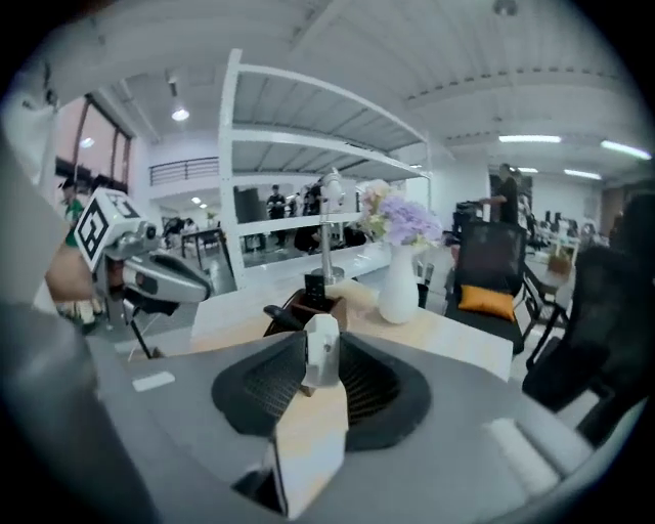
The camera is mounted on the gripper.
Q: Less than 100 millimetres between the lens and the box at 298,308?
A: No
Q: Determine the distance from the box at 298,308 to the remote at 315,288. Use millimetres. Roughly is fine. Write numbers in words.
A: Fifty-three millimetres
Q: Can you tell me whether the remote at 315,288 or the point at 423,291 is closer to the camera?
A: The remote at 315,288
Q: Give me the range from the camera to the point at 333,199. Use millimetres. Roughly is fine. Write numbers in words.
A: Four hundred fifty-one millimetres
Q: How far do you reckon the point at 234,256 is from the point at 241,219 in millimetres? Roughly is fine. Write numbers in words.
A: One hundred eighty-three millimetres
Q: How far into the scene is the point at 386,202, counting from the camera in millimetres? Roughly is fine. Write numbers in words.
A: Two hundred eighty-six millimetres
